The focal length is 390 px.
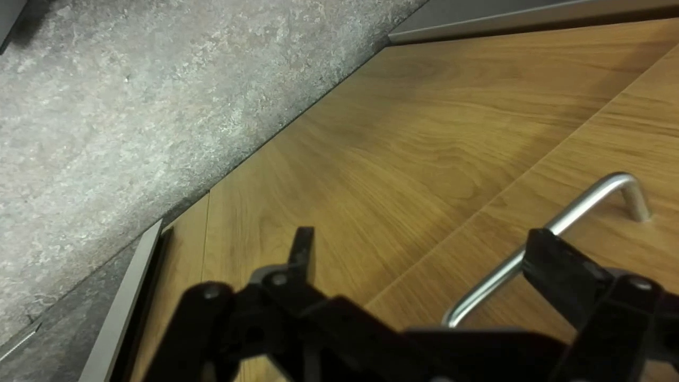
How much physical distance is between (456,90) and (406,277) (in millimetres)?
260

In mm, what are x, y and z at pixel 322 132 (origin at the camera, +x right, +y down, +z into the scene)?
(-28, -91, 597)

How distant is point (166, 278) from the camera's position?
1.676ft

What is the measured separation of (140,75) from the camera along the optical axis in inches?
29.98

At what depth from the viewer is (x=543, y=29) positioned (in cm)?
41.5

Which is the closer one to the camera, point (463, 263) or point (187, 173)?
point (463, 263)

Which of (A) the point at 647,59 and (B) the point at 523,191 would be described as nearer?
(B) the point at 523,191

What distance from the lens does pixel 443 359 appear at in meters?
0.09

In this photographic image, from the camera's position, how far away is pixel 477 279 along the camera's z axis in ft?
0.70

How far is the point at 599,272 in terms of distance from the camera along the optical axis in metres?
0.12

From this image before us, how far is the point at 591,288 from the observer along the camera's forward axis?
0.377 feet

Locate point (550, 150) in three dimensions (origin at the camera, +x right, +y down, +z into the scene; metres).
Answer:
(0.141, -0.027, 0.262)

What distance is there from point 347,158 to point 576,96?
0.24 m

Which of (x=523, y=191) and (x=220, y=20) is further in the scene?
(x=220, y=20)

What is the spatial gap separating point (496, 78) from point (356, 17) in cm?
54.5

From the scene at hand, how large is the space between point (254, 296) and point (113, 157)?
809 millimetres

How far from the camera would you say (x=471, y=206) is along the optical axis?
10.41 inches

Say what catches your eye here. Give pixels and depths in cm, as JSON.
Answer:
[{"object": "slanting handle", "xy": [575, 209], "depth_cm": 17.3}]
